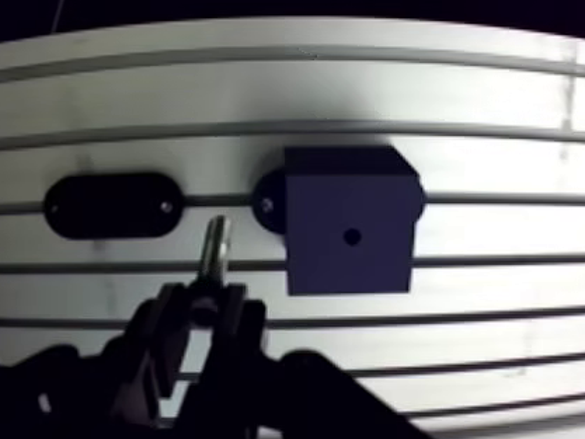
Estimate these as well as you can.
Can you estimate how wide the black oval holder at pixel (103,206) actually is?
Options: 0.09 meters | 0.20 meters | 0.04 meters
0.04 meters
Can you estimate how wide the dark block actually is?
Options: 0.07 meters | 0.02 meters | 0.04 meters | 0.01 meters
0.07 meters
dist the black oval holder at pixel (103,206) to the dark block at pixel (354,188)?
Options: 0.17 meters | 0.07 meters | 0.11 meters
0.17 meters
